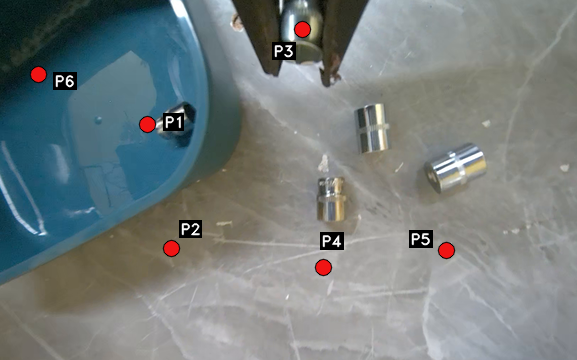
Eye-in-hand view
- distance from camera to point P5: 5.7 in
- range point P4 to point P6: 10.0 in
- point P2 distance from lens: 7.6 in
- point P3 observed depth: 2.9 in
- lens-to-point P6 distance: 7.9 in
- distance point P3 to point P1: 5.9 in
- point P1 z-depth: 7.2 in
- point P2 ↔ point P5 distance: 7.8 in
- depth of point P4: 6.5 in
